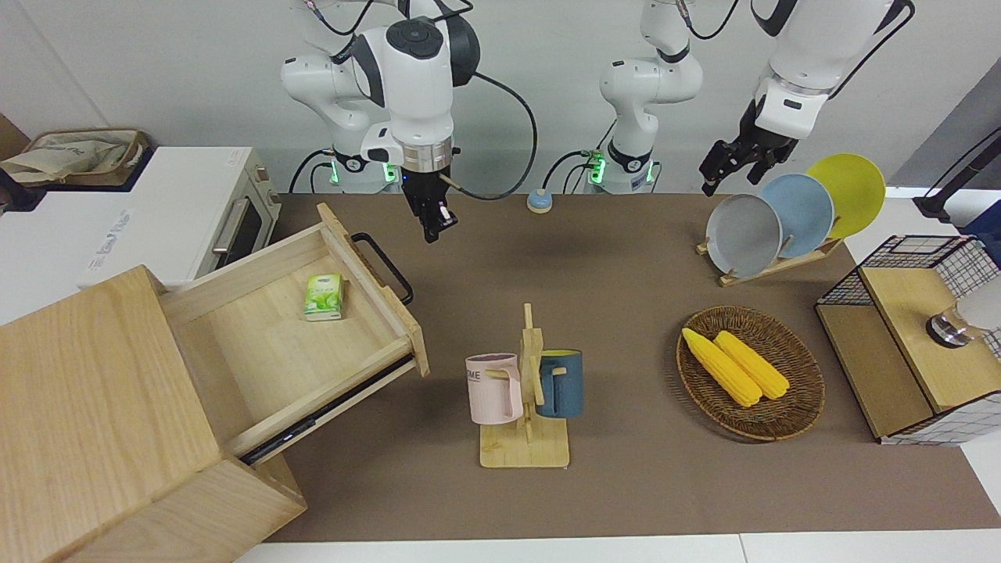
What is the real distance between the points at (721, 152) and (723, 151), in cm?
0.5
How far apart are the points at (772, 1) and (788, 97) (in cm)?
12.0
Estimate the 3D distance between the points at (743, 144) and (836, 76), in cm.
13.6
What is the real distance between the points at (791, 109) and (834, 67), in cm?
6.1
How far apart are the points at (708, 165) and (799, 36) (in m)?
0.207
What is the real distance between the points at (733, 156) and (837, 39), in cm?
20.9
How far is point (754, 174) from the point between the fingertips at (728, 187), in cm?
4.6
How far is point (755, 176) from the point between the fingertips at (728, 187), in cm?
4.7
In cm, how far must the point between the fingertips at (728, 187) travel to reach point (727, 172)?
7.0
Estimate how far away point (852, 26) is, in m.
0.533
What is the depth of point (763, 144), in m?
0.682
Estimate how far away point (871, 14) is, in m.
0.522
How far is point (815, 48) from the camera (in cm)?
56.2
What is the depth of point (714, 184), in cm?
76.2
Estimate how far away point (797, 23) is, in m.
0.571
